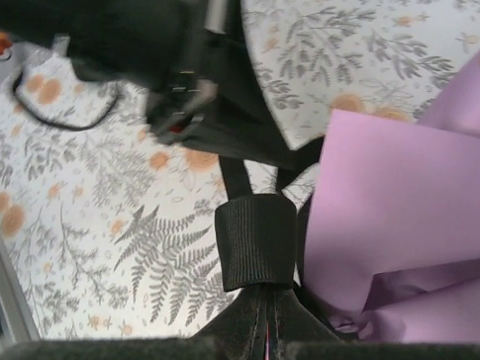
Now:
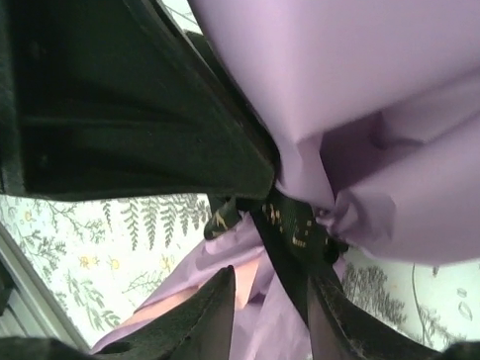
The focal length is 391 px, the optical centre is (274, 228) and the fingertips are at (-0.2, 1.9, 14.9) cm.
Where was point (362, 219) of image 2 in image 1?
[377, 331]
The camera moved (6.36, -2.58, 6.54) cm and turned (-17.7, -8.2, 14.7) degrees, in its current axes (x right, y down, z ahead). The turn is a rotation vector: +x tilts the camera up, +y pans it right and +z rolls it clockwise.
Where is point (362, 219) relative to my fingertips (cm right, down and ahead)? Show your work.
Match in image 1: (377, 331)
Lens distortion: small
Without the rotation = (377, 331) rotated by (17.7, 8.2, -14.7) degrees = (445, 174)
Parallax in x = 445 − 362 = 83 px
Pixels from centre = 445 − 274 = 171 px
Depth = (focal length × move right − pixels from centre × move ahead) / parallax = (391 × 6.36 − 171 × 6.54) / 83 = (2486.76 − 1118.34) / 83 = 1368.42 / 83 = 16.5 cm
Right of the camera = (x − centre x) × depth / focal length = (362 − 274) × 16.5 / 391 = 3.7 cm
Down from the camera = (y − centre y) × depth / focal length = (219 − 228) × 16.5 / 391 = -0.4 cm
Offset = (right, down, depth) − fingertips = (3.7, -0.4, 16.5) − (-0.2, 1.9, 14.9) = (3.9, -2.3, 1.6) cm
If I closed now, would that point be between the fingertips? no
